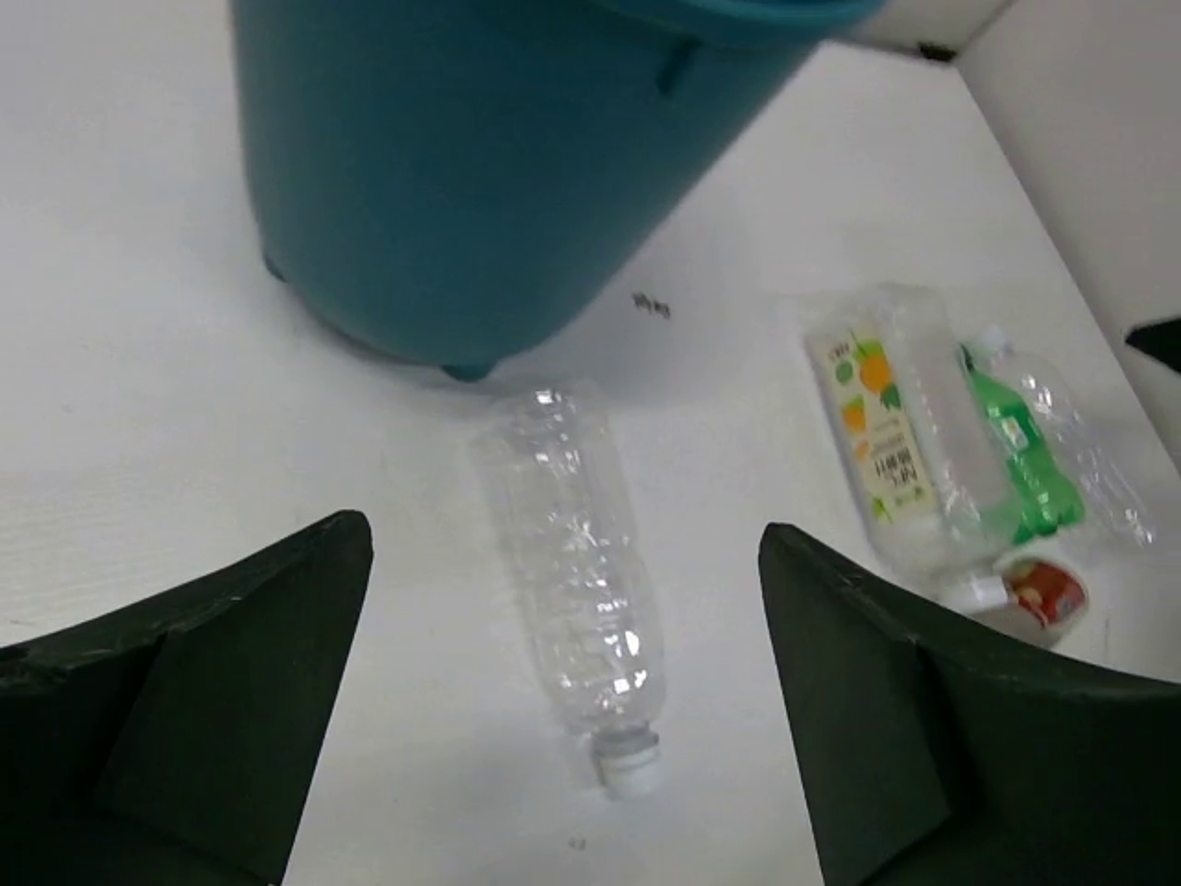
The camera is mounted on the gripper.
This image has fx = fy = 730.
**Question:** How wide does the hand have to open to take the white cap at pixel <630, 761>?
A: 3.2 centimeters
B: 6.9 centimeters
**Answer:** A

